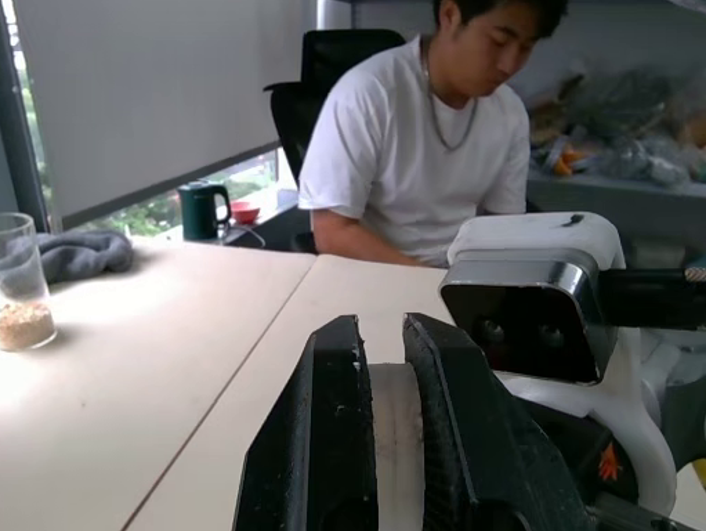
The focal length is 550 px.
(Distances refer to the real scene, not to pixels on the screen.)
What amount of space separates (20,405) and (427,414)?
464 millimetres

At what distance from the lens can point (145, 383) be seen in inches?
18.47

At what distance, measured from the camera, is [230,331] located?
56.3cm

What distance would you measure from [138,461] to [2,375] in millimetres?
187

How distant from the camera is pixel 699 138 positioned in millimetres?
1513

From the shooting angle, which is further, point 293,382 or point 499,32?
point 499,32

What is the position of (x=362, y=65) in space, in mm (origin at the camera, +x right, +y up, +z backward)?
(16, 341, -950)

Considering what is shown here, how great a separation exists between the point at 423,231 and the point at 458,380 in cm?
95.3

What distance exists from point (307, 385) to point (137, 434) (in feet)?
1.27

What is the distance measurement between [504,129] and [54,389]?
81.7 centimetres

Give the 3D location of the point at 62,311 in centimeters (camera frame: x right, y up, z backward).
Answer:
(-31.7, -5.1, -57.7)

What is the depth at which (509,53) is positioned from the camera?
88.1cm

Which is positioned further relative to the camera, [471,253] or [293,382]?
[471,253]

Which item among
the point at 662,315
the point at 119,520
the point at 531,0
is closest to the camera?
the point at 662,315

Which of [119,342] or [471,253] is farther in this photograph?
[119,342]

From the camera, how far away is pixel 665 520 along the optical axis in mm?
137

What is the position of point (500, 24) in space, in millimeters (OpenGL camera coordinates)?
(226, 371, -864)

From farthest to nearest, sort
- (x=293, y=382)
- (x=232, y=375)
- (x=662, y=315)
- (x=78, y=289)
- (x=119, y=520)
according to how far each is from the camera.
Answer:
1. (x=78, y=289)
2. (x=232, y=375)
3. (x=119, y=520)
4. (x=662, y=315)
5. (x=293, y=382)

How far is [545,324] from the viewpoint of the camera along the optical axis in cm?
14.9

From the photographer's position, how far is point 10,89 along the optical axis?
0.90 m

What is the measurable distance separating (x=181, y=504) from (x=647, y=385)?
0.950ft

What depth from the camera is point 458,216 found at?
1.01 meters

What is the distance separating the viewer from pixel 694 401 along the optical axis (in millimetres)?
219
